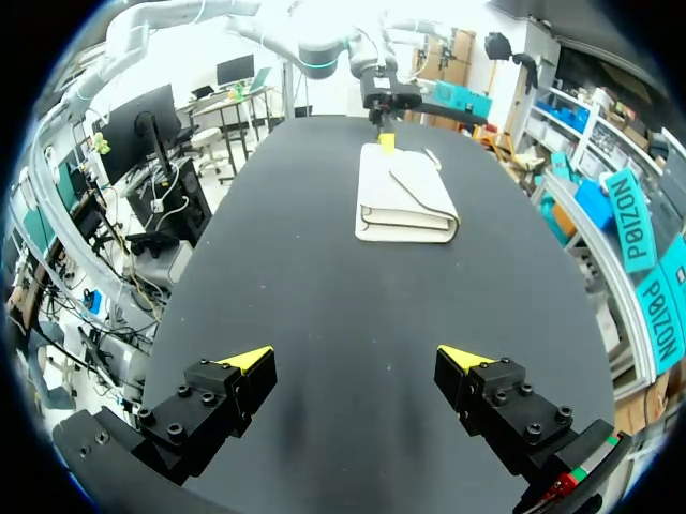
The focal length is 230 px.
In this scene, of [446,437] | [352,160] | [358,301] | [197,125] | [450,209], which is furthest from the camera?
[197,125]

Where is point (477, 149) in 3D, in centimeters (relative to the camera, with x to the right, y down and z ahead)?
(41.1, -39.4, 61.1)

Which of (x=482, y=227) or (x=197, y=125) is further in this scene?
(x=197, y=125)

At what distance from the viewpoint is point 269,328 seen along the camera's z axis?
0.22 meters

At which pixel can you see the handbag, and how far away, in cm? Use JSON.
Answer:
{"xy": [404, 198], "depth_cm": 28.3}

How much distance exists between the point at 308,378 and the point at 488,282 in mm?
253

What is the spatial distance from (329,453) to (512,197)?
589 millimetres

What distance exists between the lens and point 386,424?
0.17m

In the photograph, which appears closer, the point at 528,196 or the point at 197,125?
the point at 528,196

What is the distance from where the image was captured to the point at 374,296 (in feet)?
0.82

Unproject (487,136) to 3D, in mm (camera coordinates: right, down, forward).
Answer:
(2006, -1977, 2615)

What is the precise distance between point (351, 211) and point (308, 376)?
0.784 feet

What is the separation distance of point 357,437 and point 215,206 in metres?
1.90

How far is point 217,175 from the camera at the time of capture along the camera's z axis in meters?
1.85

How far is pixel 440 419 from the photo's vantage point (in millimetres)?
168

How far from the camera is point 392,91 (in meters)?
0.33

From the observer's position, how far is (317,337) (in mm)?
216

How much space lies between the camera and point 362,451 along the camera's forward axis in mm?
149
